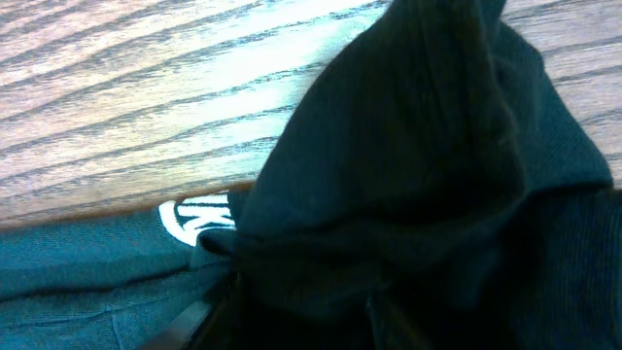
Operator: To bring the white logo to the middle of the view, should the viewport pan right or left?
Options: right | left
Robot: left
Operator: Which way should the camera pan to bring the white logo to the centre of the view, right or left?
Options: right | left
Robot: left
